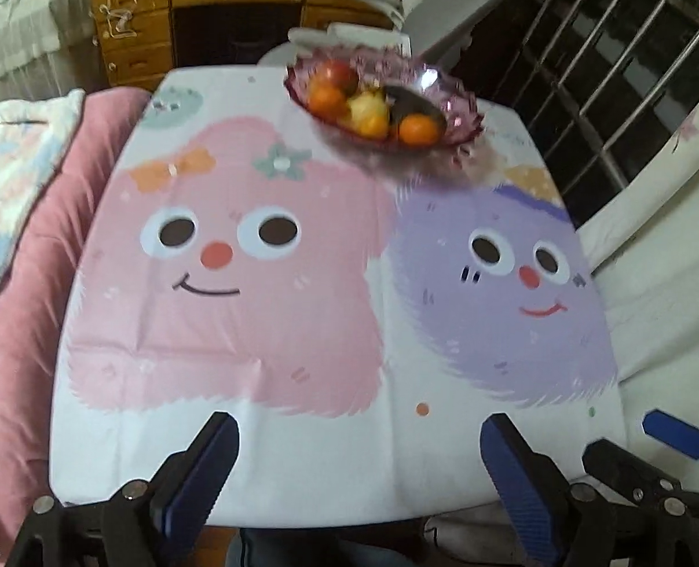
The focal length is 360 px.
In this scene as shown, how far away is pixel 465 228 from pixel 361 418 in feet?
0.849

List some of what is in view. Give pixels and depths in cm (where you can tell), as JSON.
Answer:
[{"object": "red apple", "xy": [335, 72], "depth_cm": 39.6}, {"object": "barred window", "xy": [617, 65]}, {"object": "purple glass bowl", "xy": [465, 125]}, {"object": "pink quilt", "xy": [27, 317]}, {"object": "yellow fruit", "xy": [369, 112], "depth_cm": 39.5}, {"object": "cloth", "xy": [264, 291], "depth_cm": 33.4}]

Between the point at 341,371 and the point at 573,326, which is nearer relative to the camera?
the point at 341,371

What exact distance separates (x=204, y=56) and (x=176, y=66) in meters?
0.287

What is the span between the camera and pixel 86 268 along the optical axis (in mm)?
310

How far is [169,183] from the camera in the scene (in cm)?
37.6

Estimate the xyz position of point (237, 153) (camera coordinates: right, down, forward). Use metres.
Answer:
(-0.139, -0.167, 0.414)

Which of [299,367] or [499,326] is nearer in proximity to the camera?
[299,367]

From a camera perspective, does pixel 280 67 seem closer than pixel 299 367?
No

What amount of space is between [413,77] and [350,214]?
0.975ft

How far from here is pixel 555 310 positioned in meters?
0.390

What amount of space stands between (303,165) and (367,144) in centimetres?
9.9

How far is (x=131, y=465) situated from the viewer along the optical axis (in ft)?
0.774

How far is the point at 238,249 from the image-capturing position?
350 mm

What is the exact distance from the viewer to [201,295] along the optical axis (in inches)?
12.62

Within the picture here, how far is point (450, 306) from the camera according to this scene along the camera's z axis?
0.362 m

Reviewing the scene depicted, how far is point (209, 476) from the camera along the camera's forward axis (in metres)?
0.087

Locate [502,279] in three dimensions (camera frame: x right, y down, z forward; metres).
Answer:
(0.180, -0.008, 0.393)
